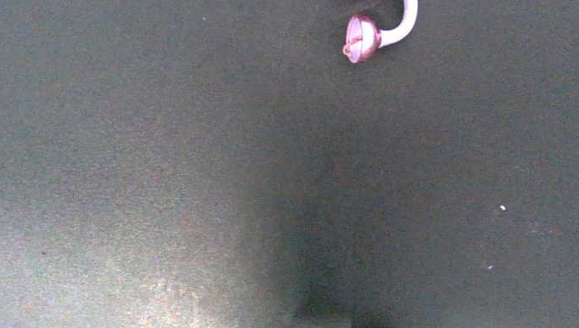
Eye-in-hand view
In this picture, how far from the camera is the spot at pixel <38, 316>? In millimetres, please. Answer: 120 millimeters
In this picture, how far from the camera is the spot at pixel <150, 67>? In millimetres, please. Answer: 112 millimeters
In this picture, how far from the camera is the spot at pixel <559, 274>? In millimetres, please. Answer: 105 millimeters
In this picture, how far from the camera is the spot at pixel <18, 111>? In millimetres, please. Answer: 116 millimeters
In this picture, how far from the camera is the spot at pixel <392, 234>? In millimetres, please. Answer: 108 millimeters
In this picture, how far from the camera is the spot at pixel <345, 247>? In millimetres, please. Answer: 110 millimeters
